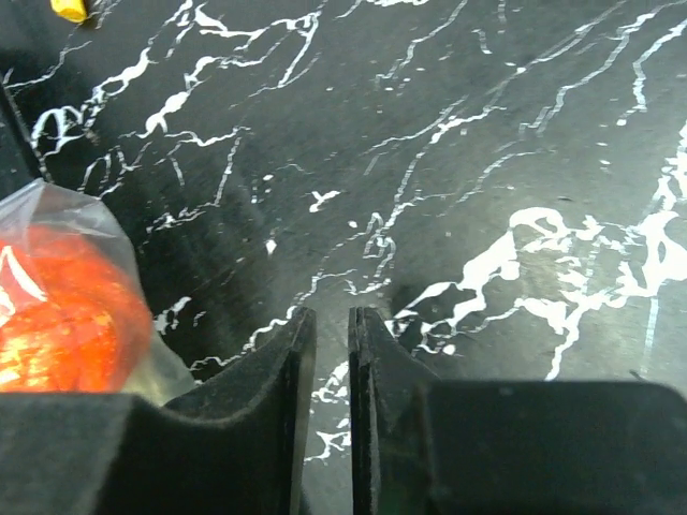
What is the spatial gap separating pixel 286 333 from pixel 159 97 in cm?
19.3

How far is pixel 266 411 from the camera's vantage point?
68 mm

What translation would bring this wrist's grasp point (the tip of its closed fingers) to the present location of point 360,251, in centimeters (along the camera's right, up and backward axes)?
(1.2, 2.1, -6.9)

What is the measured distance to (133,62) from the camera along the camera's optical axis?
0.261m

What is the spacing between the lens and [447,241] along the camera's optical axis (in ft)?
0.678

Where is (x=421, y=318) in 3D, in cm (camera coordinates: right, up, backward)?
(3.5, -2.7, -20.8)

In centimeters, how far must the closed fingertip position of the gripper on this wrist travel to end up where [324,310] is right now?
7.2

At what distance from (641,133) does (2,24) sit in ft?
1.182

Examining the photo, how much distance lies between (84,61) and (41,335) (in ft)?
0.659

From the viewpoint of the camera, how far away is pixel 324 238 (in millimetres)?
223

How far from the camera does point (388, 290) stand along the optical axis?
0.213 meters

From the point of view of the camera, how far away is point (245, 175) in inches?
9.34

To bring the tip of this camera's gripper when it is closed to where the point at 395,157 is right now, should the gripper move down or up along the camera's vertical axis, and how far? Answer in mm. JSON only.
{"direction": "up", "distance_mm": 65}

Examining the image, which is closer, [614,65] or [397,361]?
[397,361]

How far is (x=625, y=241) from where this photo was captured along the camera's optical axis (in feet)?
0.611

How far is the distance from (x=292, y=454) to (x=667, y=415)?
0.229 feet

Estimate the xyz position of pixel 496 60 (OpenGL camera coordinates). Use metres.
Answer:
(0.068, 0.088, -0.206)

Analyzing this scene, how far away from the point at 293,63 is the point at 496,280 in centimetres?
14.4

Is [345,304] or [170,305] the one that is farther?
[170,305]

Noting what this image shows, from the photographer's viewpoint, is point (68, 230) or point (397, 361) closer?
point (397, 361)

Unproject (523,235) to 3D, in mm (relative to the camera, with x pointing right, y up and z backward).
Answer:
(77, 9, -198)

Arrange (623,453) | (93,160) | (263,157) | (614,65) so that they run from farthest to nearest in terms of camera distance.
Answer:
(93,160) > (263,157) > (614,65) > (623,453)

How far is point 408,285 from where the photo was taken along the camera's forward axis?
0.690 ft

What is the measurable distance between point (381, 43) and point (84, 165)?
17.8 cm

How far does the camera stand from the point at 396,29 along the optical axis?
219mm

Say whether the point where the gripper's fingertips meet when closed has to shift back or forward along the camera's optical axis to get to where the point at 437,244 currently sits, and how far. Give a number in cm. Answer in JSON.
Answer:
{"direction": "forward", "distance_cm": 5.9}

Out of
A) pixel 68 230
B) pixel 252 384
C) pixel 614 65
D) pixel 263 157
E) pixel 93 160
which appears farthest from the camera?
pixel 93 160
